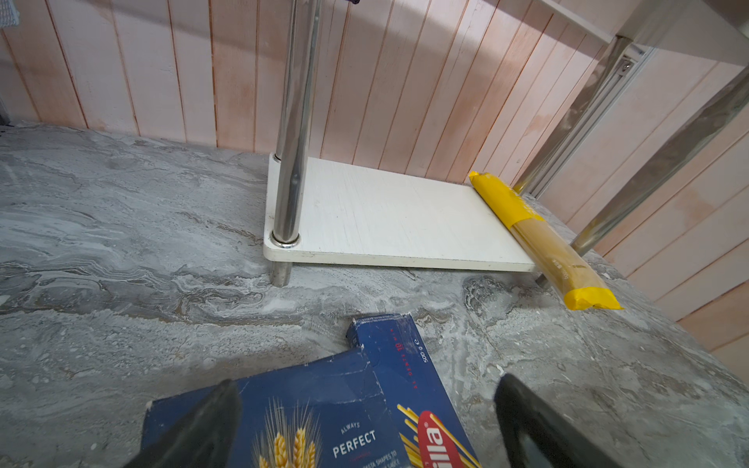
The depth of the outer yellow bag near [581, 286] relative to the wide pasta box near [427, 423], from the camera's perspective: farther.
The sideways direction that takes the gripper away from the wide pasta box near [427, 423] is left.
The outer yellow bag near [581, 286] is out of line with the gripper, and to fix that it must be moved in the image to the left.
In image terms, the vertical direction the outer yellow bag near [581, 286] must move to reach the wide pasta box near [427, 423] is down.
